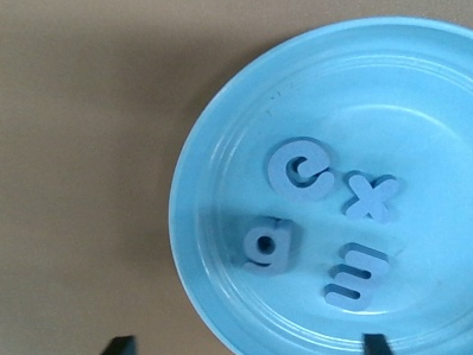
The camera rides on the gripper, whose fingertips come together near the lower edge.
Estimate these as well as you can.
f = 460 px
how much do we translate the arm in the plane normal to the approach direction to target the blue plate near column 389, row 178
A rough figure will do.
6 centimetres to the right and 5 centimetres up.

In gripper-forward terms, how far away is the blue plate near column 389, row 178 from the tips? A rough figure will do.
Approx. 6 centimetres.

